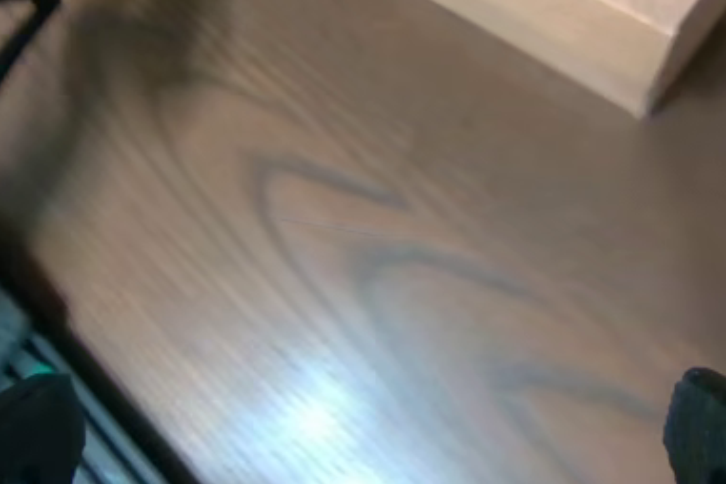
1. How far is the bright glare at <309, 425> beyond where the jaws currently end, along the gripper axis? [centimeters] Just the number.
18.8
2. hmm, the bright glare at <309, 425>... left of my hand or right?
left
